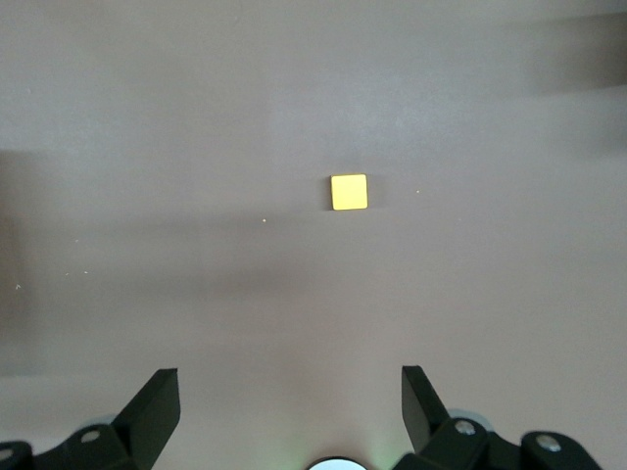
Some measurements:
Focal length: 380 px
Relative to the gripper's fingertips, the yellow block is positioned 63 mm to the right, 81 mm up and 404 mm forward.
